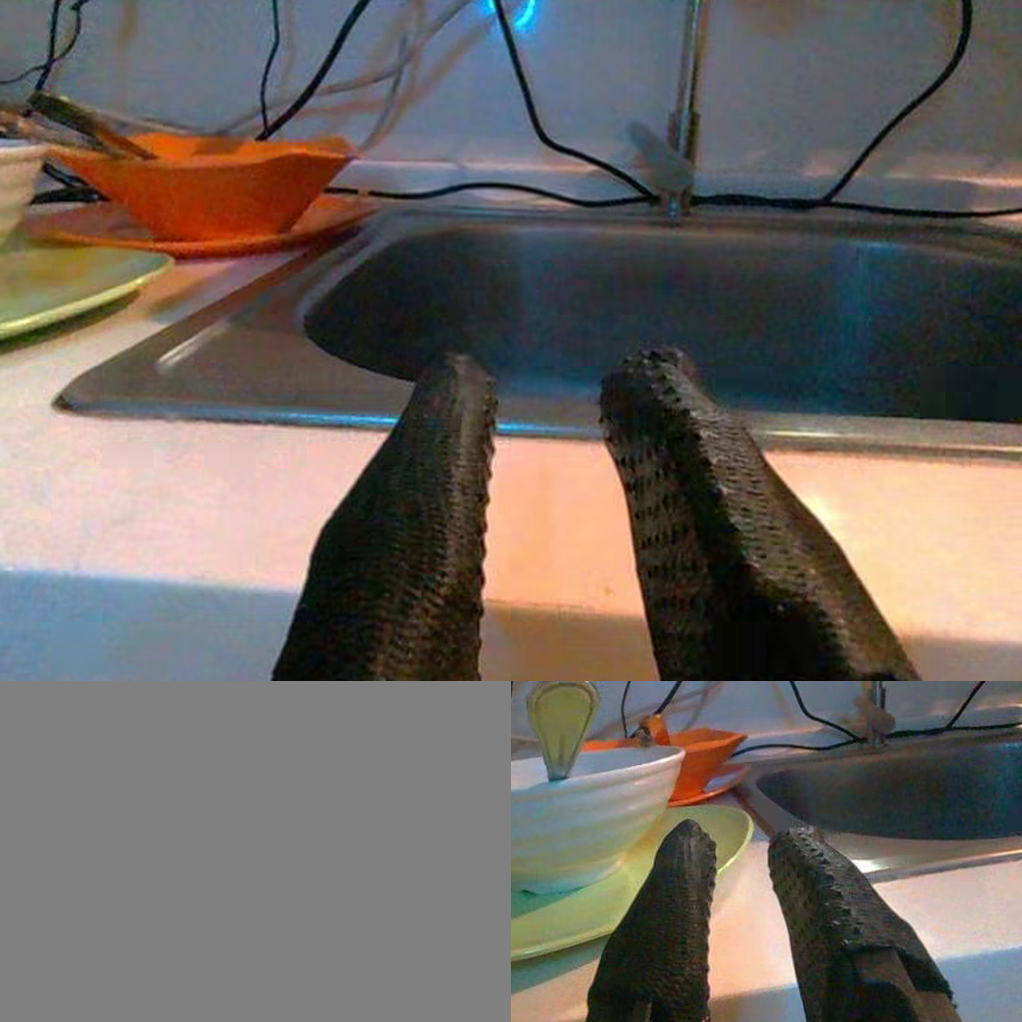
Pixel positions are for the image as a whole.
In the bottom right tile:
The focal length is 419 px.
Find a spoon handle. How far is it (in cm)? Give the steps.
Pixel: (561, 720)
Edge pixels: (535, 734), (596, 714)
Apparent size = √((596 − 535)² + (734 − 714)²) = 64 px
Actual size ≈ 2.8 cm
Depth = focal length × actual size / apparent size = 419 × 2.8 / 64 = 18.3 cm
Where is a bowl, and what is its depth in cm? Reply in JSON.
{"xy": [542, 821], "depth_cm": 18.3}
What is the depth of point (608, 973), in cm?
6.3
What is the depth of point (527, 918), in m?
0.20
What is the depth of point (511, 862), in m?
0.20
